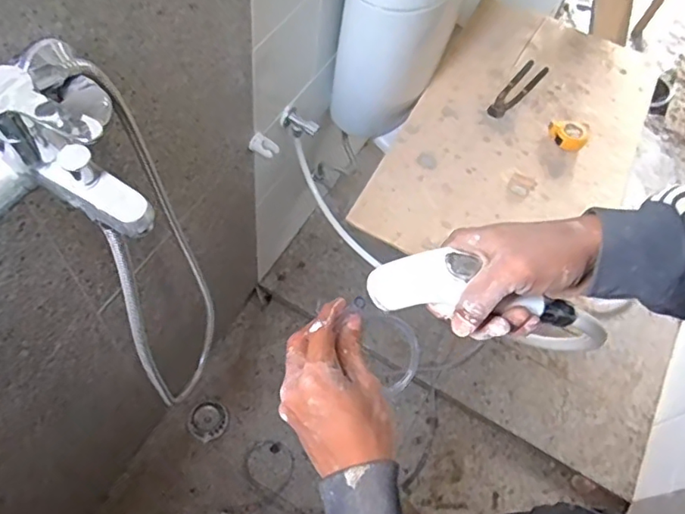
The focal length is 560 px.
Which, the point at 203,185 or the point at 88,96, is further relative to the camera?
the point at 203,185

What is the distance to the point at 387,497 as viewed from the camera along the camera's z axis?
0.353 meters

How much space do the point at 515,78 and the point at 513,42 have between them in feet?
0.379

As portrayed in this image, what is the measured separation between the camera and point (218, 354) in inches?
54.55

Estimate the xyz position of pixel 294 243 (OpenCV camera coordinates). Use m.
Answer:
(-0.132, -0.038, 1.546)

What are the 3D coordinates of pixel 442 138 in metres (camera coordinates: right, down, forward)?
(0.211, -0.251, 1.191)

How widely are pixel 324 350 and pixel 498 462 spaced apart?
1121mm

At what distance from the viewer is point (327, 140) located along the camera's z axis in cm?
131.7

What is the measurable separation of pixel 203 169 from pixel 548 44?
0.961 m

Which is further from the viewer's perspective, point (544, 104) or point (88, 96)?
point (544, 104)

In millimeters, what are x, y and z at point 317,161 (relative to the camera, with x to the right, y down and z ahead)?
(-61, -233, 1370)

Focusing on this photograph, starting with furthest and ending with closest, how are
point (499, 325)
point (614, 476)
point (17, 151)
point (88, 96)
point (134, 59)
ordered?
point (614, 476), point (134, 59), point (88, 96), point (17, 151), point (499, 325)

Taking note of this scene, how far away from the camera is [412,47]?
1.096 metres

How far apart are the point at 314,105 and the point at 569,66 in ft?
2.091

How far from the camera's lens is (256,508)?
125.4 cm

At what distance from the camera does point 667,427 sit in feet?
4.437

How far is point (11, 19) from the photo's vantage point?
0.451m

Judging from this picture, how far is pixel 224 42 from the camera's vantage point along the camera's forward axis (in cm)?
75.7

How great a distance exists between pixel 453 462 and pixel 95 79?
1170 mm

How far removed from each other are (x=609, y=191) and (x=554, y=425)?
594mm

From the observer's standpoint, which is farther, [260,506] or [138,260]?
[260,506]

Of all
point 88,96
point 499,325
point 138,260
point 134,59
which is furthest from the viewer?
point 138,260

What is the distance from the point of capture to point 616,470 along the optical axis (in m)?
1.352
